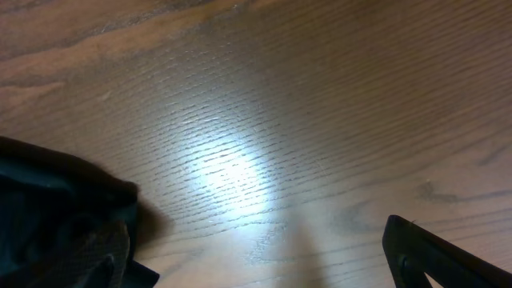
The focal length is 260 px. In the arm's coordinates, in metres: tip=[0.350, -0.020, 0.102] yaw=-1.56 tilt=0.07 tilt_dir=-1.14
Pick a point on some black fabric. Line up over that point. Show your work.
Black fabric: pixel (62, 197)
Spot straight below the gripper: (244, 130)
Gap right in the picture: about -0.147 m
Gap up in the picture: about -0.051 m
Picture right, in the arm's axes = (cos(yaw), sin(yaw)) = (cos(-1.56), sin(-1.56)) = (0.011, -1.000)
Picture up, in the arm's axes = (-sin(yaw), cos(yaw)) = (1.000, 0.011)
Move = gap right * picture right + gap up * picture up = -0.147 * (0.011, -1.000) + (-0.051) * (1.000, 0.011) = (-0.053, 0.146) m
Goal = tip + move = (0.350, -0.020) + (-0.053, 0.146) = (0.297, 0.126) m
Distance to move = sqrt((-0.053)^2 + 0.146^2) = 0.155 m
Lined up to begin with (within 0.02 m)? 0.155 >= 0.02, so no
